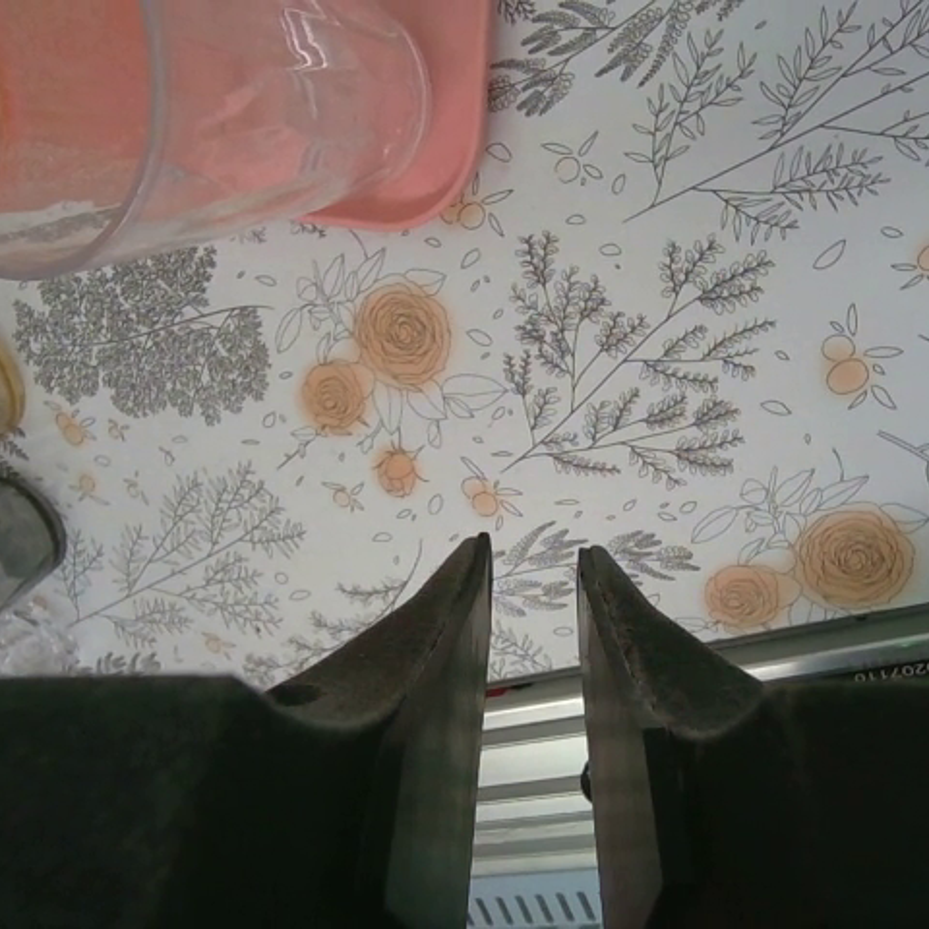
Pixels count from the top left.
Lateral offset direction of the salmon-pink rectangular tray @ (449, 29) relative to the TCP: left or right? left
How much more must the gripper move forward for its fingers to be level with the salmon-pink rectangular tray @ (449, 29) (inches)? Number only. 6.9
